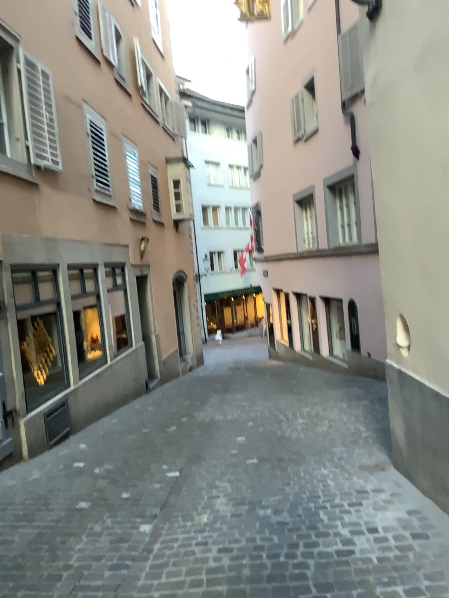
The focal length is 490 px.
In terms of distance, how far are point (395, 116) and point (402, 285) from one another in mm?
1147

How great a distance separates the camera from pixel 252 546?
2.96 metres

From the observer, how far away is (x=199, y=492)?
4.04m

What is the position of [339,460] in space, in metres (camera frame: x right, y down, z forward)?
(1.05, 1.53, 4.49)

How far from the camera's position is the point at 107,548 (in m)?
3.13

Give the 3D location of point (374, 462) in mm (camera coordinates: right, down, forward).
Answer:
(1325, 1497, 4340)

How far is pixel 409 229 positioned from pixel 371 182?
0.80 m

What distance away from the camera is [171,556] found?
2955 mm

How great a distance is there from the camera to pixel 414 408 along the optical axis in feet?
11.4

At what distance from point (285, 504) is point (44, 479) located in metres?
2.43

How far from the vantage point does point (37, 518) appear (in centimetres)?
369

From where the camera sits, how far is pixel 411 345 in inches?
141

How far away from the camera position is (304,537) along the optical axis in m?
3.01

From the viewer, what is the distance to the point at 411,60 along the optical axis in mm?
2936

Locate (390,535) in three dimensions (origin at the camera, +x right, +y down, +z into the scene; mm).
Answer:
(986, 1433, 2914)
